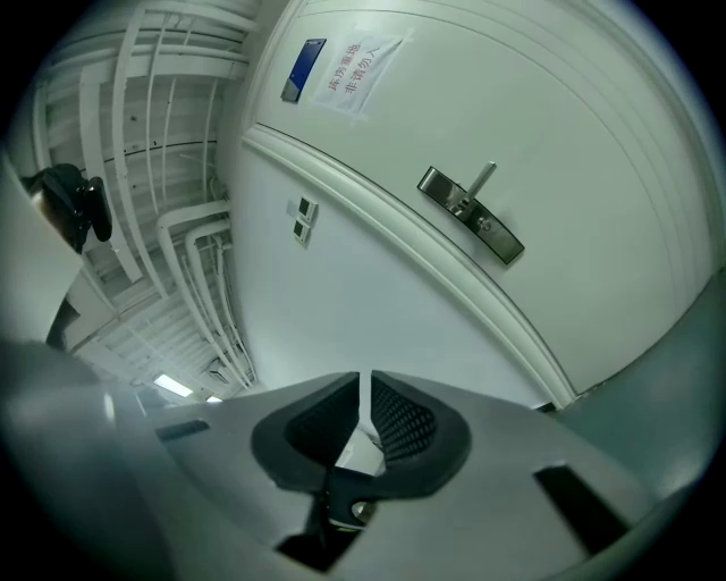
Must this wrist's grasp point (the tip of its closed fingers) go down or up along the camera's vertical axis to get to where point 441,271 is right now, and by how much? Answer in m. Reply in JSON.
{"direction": "up", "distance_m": 0.101}

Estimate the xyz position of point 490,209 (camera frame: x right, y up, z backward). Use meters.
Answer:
(0.306, 0.194, -0.343)

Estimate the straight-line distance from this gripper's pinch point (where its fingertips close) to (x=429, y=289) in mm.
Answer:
466

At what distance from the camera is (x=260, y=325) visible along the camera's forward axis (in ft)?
4.703

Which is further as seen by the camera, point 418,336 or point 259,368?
point 259,368

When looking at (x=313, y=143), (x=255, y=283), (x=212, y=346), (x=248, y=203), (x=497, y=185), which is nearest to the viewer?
(x=497, y=185)

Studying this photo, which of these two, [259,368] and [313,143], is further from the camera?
[259,368]

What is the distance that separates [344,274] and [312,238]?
0.195 metres

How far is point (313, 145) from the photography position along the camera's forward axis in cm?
46.6

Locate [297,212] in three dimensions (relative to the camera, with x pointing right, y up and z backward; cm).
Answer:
(-27.3, 30.8, -63.5)

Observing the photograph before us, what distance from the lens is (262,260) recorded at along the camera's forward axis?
0.931 metres

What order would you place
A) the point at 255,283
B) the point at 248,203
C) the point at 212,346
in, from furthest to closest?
the point at 212,346, the point at 255,283, the point at 248,203

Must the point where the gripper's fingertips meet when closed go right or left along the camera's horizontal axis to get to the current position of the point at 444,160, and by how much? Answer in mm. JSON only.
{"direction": "right", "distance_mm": 199}

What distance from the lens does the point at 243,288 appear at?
129.7 centimetres

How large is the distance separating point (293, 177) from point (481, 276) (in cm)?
73.4

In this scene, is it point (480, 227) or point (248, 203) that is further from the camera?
point (248, 203)

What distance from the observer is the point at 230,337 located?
1911 millimetres

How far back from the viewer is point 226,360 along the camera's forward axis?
2.023 meters

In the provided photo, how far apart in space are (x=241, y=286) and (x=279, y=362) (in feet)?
2.973

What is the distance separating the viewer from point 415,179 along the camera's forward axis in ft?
1.290

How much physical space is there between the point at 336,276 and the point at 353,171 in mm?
387

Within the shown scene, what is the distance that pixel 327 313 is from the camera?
0.831m

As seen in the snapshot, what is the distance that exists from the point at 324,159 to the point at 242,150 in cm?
60.2

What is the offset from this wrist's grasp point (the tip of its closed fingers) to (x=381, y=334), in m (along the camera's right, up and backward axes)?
(0.076, -0.139, -0.599)

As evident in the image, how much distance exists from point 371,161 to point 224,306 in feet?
5.880

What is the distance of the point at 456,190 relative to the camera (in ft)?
1.155

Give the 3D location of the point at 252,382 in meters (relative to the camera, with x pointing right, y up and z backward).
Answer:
(-2.453, -2.052, -3.059)
